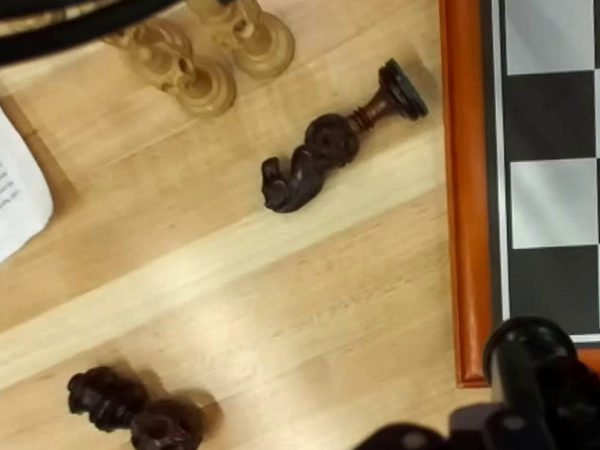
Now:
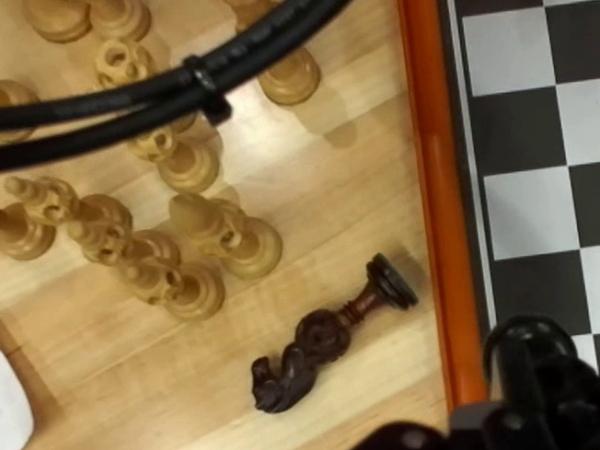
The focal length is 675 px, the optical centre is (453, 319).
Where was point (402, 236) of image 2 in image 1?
[416, 43]
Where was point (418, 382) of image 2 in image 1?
[422, 194]
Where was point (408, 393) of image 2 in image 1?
[412, 204]
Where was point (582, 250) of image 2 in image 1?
[597, 72]
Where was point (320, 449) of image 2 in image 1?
[325, 252]
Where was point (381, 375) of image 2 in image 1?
[387, 186]
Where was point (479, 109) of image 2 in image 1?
out of view
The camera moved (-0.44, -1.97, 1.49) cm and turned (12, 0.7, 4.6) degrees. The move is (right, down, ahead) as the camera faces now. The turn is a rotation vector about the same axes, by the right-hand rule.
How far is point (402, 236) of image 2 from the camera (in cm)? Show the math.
Same point in image 1: (416, 43)
Lens distortion: small
Corrected for the turn = (416, 43) rotated by (-12, -0.7, -4.6) degrees = (395, 201)
Parallax in y = 201 - 236 = -35 px
Pixels from centre = 201 - 319 = -118 px
Depth = (focal length × move down - pixels from centre × move ahead) / parallax = (675 × (-1.97) - (-118) × 1.49) / (-35) = (-1329.75 - (-175.82)) / (-35) = -1153.93 / (-35) = 33.0 cm
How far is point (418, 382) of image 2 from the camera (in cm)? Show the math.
Same point in image 1: (422, 194)
Lens distortion: small
Corrected for the turn = (422, 194) rotated by (-12, -0.7, -4.6) degrees = (410, 340)
Parallax in y = 340 - 382 = -42 px
Pixels from centre = 340 - 319 = 21 px
Depth = (focal length × move down - pixels from centre × move ahead) / parallax = (675 × (-1.97) - 21 × 1.49) / (-42) = (-1329.75 - 31.29) / (-42) = -1361.04 / (-42) = 32.4 cm
